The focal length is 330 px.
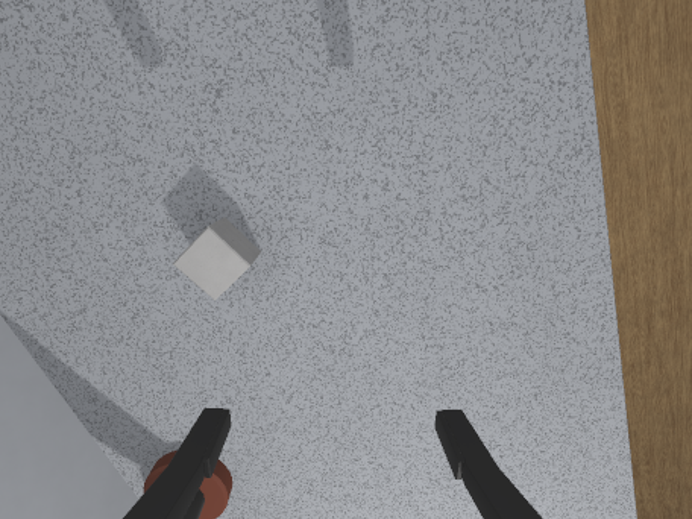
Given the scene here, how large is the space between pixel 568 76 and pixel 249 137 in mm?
243

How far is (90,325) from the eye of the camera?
293 millimetres

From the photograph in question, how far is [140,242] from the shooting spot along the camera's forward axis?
0.896 feet

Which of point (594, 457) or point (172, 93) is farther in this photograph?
point (594, 457)

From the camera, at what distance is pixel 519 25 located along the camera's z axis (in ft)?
0.799

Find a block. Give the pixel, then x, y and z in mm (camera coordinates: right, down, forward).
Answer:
(217, 258), at (-95, 0, 238)

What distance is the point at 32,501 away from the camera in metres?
0.483

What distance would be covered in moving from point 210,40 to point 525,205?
27.5 centimetres

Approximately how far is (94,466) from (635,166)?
173.5 centimetres

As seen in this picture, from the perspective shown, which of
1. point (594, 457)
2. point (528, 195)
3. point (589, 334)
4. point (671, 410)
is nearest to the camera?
point (528, 195)

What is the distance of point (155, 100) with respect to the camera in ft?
0.800

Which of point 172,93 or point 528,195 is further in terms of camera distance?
point 528,195

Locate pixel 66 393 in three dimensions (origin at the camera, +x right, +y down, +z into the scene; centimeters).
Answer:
(-28.2, 13.6, 31.2)

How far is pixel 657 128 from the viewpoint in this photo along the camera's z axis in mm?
1145

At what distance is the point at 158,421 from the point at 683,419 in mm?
2136

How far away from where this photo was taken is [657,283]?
4.294ft

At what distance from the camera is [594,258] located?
11.71 inches

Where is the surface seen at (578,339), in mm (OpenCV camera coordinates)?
(221, 77, 320)
